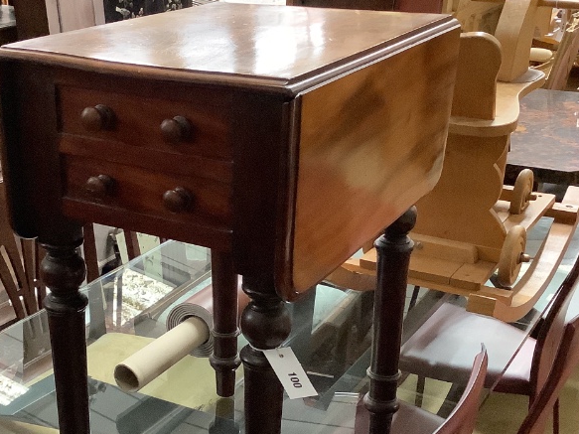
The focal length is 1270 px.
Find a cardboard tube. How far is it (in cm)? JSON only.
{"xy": [162, 354], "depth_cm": 205.8}
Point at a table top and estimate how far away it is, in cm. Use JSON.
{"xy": [234, 44], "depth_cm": 173.5}
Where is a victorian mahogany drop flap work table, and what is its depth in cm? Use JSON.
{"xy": [229, 186], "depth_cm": 164.5}
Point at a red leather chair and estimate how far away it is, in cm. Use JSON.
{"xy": [504, 338], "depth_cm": 287.7}
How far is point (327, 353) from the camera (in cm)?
253.9
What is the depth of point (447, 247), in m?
2.61
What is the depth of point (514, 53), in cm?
268.8
